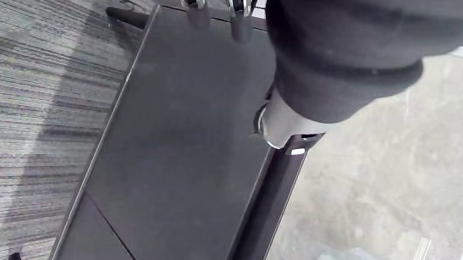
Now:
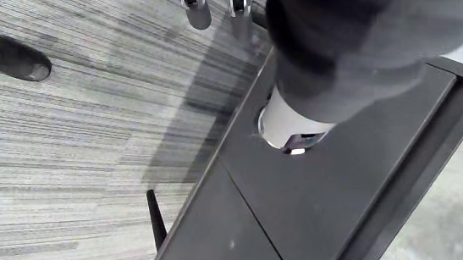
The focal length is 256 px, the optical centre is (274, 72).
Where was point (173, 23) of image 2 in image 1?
[7, 29]
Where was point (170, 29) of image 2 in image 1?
[3, 36]
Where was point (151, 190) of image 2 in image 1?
[16, 254]
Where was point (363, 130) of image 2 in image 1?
[240, 123]
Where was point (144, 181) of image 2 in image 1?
[1, 245]
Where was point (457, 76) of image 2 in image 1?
hidden
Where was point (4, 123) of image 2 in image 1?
out of view
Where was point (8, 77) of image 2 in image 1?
out of view
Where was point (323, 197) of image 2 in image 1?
[205, 212]
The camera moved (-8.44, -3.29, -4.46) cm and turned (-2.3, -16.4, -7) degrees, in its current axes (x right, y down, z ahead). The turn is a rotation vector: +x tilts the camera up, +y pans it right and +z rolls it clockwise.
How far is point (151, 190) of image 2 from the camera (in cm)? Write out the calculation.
In image 1: (16, 254)
Lens distortion: too large to triangulate
Depth by eye ≈ 80.3 cm
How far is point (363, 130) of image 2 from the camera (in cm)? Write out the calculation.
In image 1: (240, 123)
Lens distortion: small
Corrected for the turn = (240, 123) rotated by (2.3, 16.4, 7) degrees = (308, 112)
Shift in x = 308 - 363 = -55 px
Pixels from centre = 308 - 274 = 34 px
Depth = (focal length * move right - pixels from centre * move ahead) / shift = (256 * (-8.44) - 34 * (-4.46)) / (-55) = (-2160.64 - (-151.64)) / (-55) = -2009 / (-55) = 36.5 cm
